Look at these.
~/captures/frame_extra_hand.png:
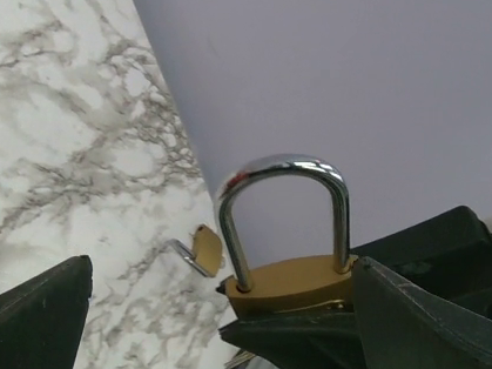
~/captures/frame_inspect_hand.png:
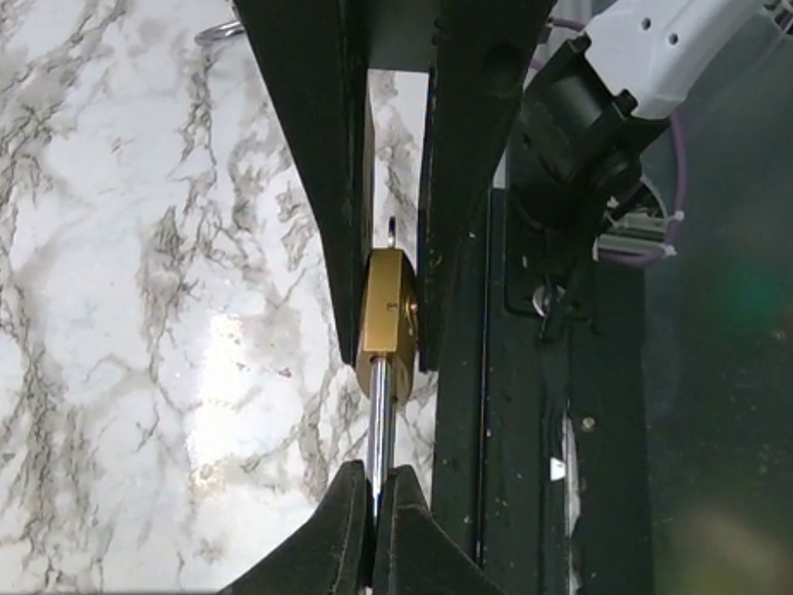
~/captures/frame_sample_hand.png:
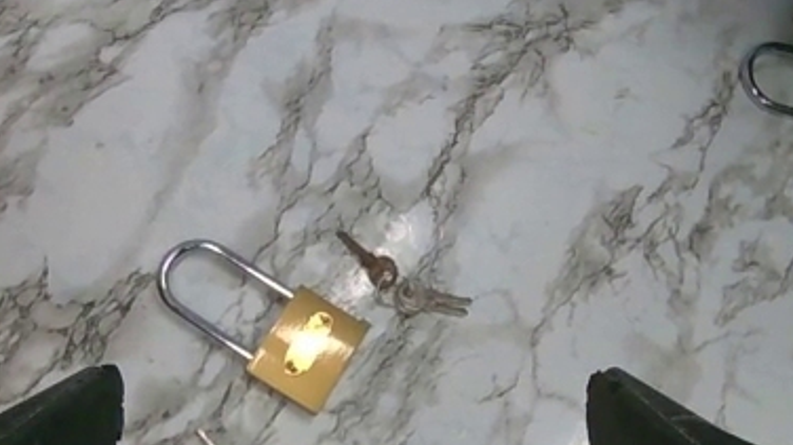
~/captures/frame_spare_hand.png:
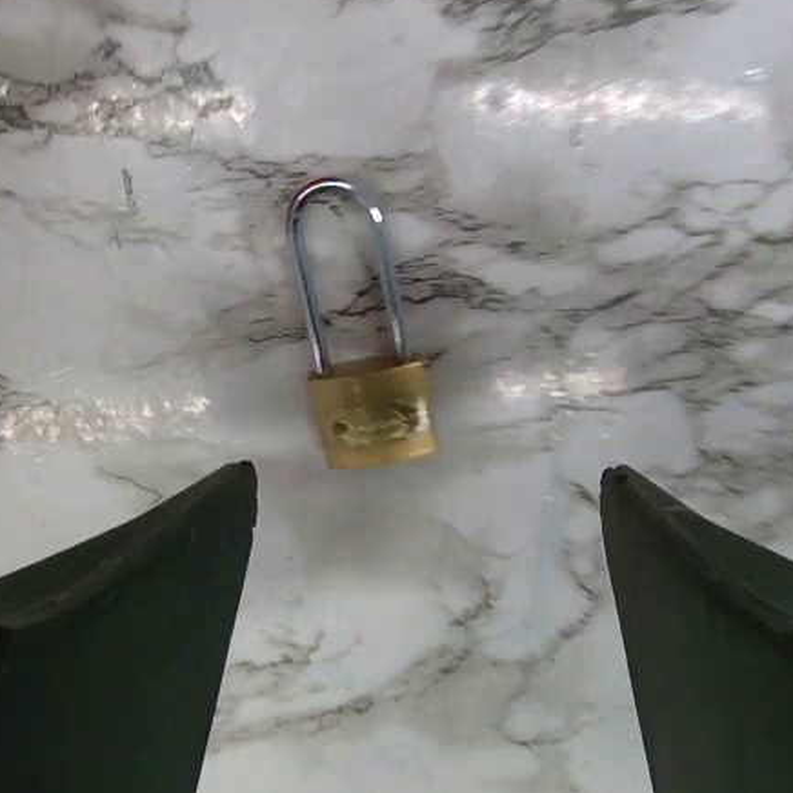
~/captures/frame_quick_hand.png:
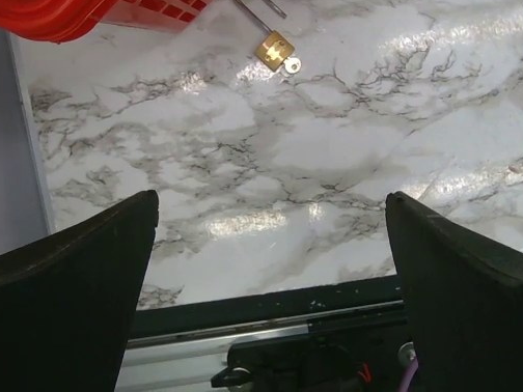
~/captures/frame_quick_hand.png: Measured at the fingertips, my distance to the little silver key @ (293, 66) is 26.5cm.
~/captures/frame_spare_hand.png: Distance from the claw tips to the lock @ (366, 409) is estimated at 4.0cm.
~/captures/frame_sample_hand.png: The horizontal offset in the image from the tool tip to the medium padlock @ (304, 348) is 3.8cm to the left.
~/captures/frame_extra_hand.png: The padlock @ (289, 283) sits 5.5cm from the gripper's fingertips.
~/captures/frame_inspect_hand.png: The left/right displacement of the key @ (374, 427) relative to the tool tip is 0.1cm to the left.
